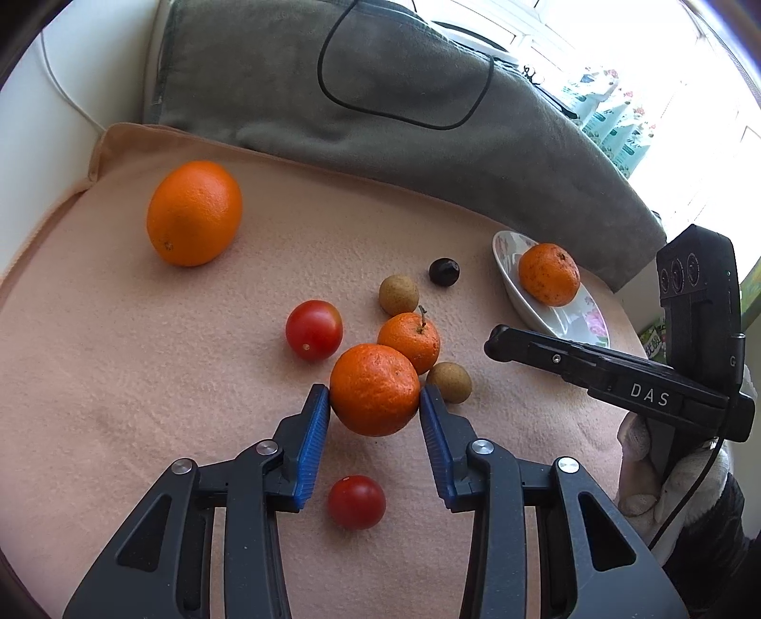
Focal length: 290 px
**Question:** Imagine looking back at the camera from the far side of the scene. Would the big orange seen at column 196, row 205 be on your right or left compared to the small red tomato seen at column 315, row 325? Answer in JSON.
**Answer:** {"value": "right"}

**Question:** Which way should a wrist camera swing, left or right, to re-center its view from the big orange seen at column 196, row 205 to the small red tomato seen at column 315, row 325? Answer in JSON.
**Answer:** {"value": "right"}

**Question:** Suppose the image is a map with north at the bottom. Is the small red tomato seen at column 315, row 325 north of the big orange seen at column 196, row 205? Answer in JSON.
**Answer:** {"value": "yes"}

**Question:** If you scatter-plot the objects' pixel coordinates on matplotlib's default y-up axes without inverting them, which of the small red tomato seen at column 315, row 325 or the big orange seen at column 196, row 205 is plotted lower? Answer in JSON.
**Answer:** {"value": "the big orange"}

